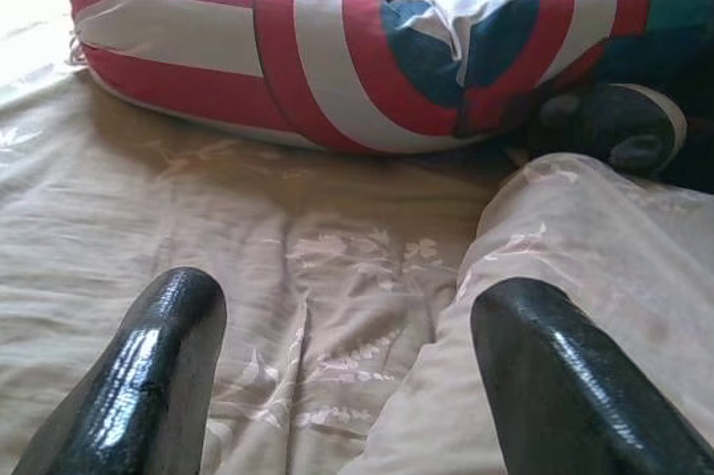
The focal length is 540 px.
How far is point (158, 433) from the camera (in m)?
0.06
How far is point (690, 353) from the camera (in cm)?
40.3
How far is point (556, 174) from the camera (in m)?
0.62
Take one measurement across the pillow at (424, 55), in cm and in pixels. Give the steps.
Real span ≈ 80.4 cm
Edge pixels: (85, 55), (692, 55)
Span in the image = 692 - 85 = 607 px
